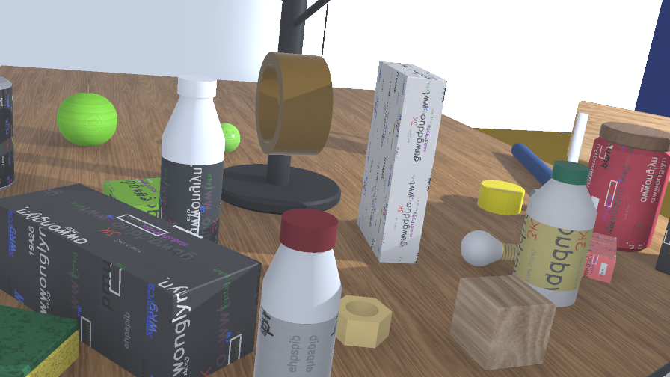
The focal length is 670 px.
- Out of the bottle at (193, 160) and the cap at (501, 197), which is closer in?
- The bottle
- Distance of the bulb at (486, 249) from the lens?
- 624 mm
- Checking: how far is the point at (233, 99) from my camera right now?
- 1306 mm
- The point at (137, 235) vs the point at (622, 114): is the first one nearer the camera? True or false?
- True
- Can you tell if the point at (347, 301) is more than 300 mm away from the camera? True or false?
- True
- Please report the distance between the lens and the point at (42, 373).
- 377 mm
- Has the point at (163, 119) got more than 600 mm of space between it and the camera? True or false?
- True
